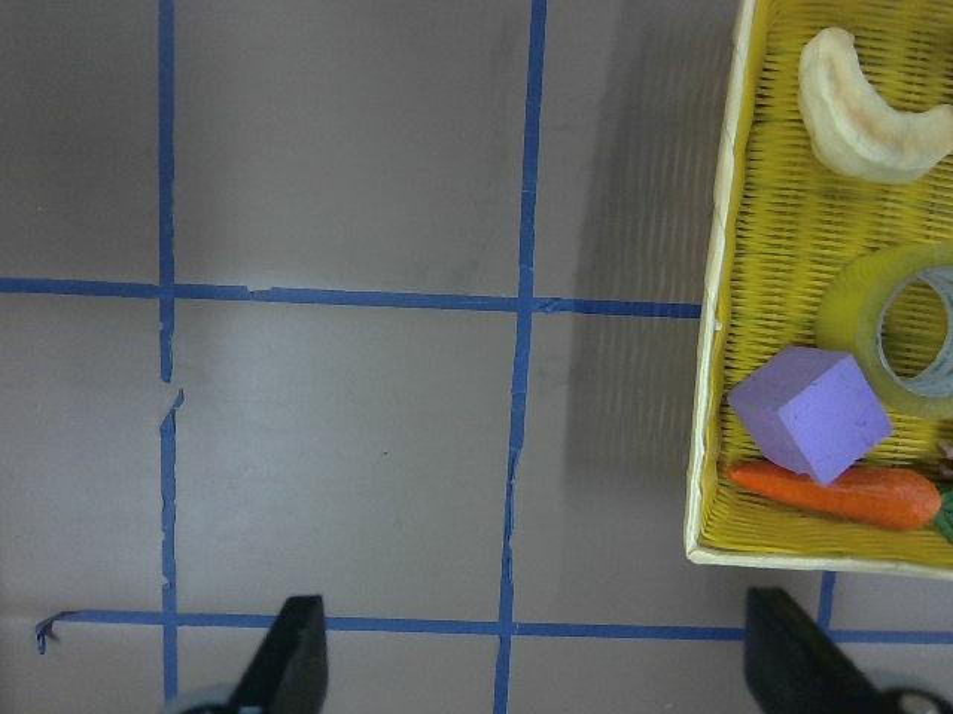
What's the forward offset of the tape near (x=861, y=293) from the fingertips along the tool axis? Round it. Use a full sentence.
The approach depth from the fingertips to the tape near (x=861, y=293) is about 0.29 m.
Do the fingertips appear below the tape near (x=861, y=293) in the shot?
Yes.
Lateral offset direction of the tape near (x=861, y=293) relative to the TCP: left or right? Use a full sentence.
Aligning the TCP with the tape near (x=861, y=293) requires a shift to the right.
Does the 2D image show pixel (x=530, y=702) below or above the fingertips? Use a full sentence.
In the 2D image, pixel (x=530, y=702) is below the fingertips.
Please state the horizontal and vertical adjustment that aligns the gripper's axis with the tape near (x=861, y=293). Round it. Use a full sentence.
The in-plane displacement from the gripper axis to the tape near (x=861, y=293) amounts to 0.23 m to the right and 0.07 m up.
